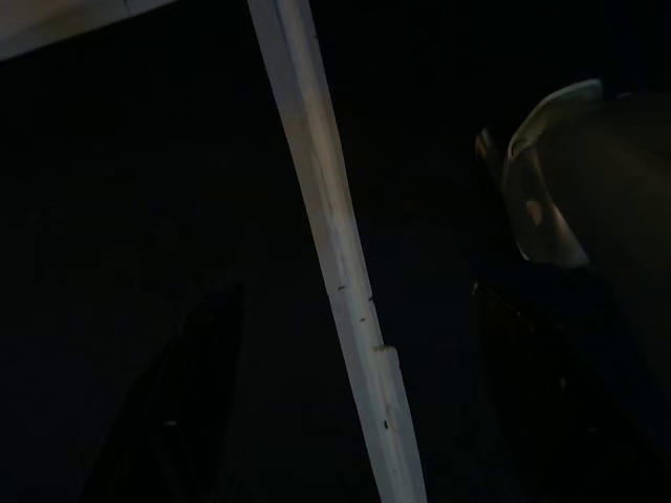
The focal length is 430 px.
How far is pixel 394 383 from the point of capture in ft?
1.861

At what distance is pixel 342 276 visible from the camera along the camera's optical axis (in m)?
0.531

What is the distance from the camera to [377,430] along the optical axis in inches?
23.03

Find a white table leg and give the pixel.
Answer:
(336, 263)

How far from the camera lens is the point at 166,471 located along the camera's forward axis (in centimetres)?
6.6

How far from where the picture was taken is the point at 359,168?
499 mm

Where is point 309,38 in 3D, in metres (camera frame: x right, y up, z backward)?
(-0.032, 0.239, -0.471)

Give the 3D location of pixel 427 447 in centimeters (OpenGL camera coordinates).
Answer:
(12.3, -27.0, -58.9)

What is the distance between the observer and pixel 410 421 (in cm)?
58.1

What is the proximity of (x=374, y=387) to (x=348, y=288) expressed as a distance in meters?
0.142

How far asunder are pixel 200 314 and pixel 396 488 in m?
0.624

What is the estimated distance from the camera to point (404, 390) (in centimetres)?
56.8

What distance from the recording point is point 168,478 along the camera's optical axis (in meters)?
0.066
